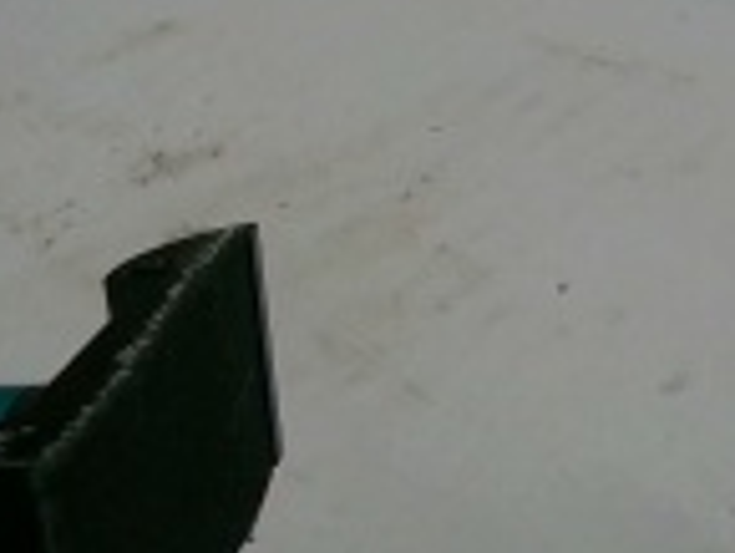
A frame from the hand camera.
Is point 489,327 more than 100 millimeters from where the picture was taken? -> Yes.
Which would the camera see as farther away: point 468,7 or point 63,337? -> Point 468,7.
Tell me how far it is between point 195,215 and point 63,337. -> 39 millimeters.
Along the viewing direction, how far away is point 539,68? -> 256 millimeters.
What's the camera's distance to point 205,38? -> 308 millimeters.
